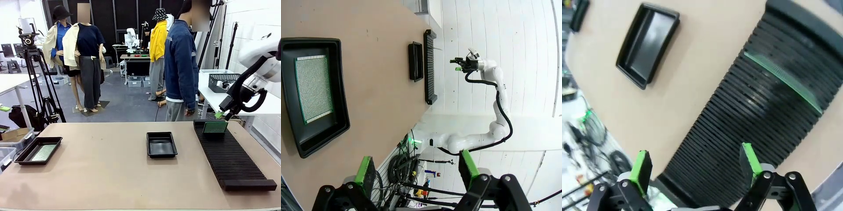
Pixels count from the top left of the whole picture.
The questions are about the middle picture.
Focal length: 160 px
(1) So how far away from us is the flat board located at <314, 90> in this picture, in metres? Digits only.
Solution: 0.251
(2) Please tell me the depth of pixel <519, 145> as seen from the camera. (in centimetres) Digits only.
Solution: 197.8
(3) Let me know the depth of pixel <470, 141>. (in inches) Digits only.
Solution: 41.2
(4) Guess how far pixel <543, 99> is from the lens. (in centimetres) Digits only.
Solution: 179.2
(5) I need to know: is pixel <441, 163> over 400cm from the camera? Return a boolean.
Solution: false
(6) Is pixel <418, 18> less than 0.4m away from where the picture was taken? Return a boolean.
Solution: false
